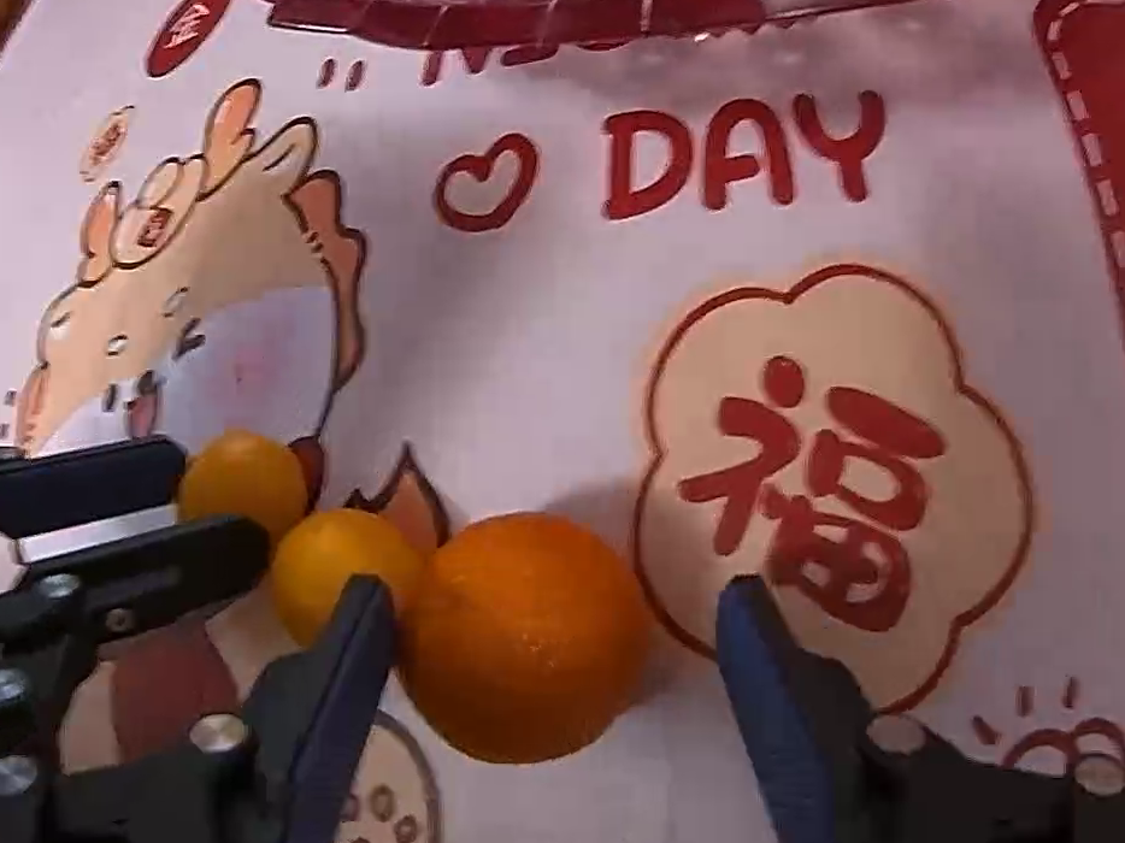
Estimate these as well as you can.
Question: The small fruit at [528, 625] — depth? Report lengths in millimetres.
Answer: It's roughly 106 millimetres from the lens.

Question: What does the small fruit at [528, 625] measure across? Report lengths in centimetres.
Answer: About 3.9 centimetres across.

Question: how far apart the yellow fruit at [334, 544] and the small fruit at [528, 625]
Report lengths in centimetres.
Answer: Roughly 5.1 centimetres in a straight line.

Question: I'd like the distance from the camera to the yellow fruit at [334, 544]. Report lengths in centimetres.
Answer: About 13.8 centimetres.

